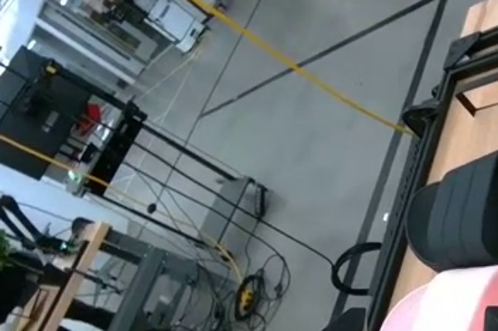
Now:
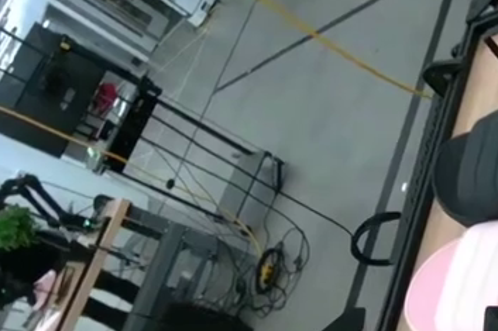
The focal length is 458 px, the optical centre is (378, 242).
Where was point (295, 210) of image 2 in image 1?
[276, 238]
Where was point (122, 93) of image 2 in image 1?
[106, 117]
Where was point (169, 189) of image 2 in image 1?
[151, 213]
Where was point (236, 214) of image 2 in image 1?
[217, 240]
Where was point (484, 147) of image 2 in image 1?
[452, 199]
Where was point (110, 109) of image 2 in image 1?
[93, 131]
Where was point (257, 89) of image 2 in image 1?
[242, 116]
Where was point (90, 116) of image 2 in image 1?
[73, 138]
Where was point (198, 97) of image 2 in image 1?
[183, 122]
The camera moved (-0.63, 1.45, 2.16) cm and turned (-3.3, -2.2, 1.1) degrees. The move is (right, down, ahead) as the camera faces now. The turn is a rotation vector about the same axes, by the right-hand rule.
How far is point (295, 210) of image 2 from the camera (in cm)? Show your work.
In image 1: (276, 238)
Lens distortion: small
Corrected for the turn = (276, 238) rotated by (3.3, 2.2, -1.1) degrees = (294, 213)
Shift in y = 213 - 210 = 3 px, too small to triangulate
Estimated depth ≈ 273.3 cm
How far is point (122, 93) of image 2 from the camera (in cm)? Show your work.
In image 1: (106, 117)
Lens distortion: small
Corrected for the turn = (106, 117) rotated by (3.3, 2.2, -1.1) degrees = (122, 96)
Shift in y = 96 - 93 = 3 px, too small to triangulate
Estimated depth ≈ 249.4 cm
